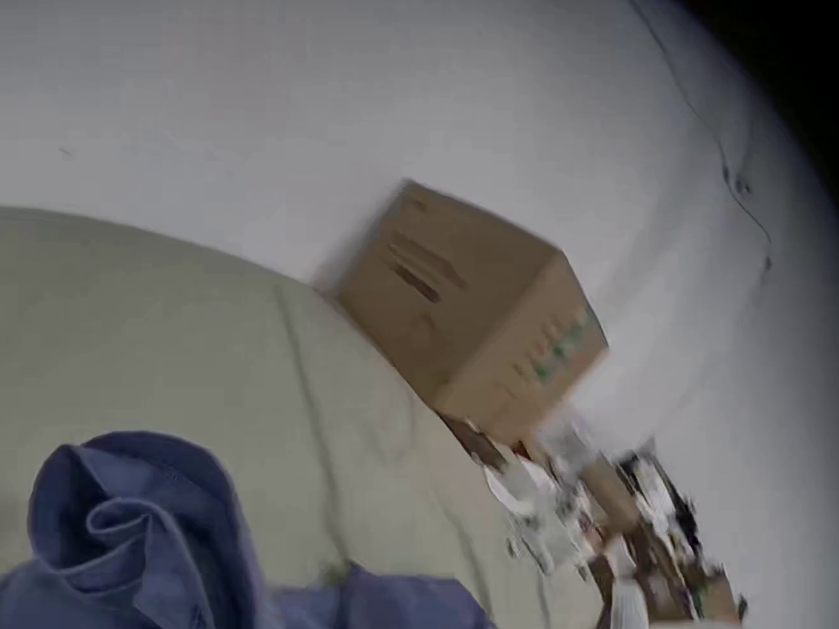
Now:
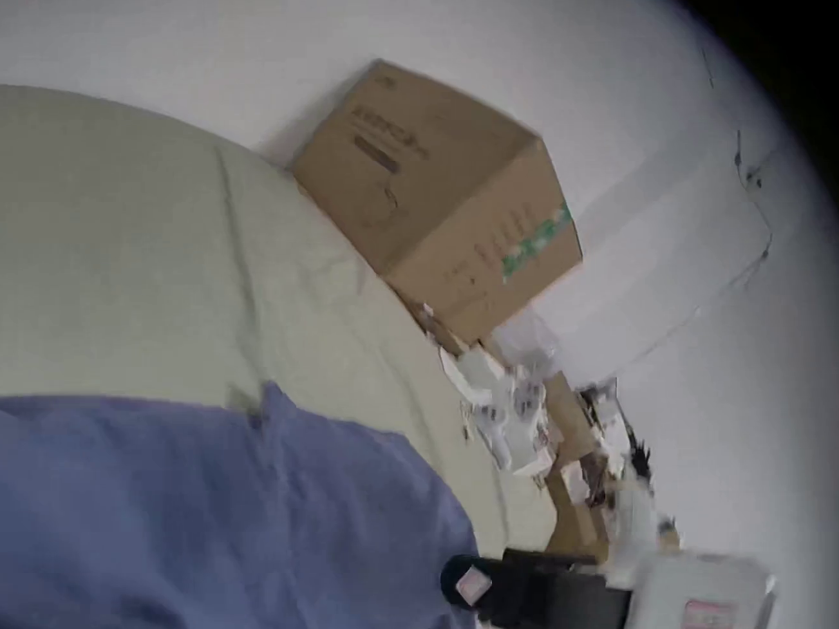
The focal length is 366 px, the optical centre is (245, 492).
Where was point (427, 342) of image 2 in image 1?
[474, 464]
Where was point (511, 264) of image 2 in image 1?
[544, 371]
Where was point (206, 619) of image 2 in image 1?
out of view
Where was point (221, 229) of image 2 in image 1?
[296, 397]
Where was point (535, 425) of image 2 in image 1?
[576, 519]
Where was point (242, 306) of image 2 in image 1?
[324, 483]
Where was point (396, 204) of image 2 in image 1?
[436, 330]
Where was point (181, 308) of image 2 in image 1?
[281, 496]
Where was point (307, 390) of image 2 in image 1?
[380, 555]
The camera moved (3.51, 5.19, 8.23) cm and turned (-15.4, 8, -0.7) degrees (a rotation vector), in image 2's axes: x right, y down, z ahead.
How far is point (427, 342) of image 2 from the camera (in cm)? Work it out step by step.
In image 1: (474, 464)
Lens distortion: too large to triangulate
Depth ≈ 61.2 cm
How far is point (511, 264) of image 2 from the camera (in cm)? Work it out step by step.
In image 1: (544, 371)
Lens distortion: too large to triangulate
Depth ≈ 63.1 cm
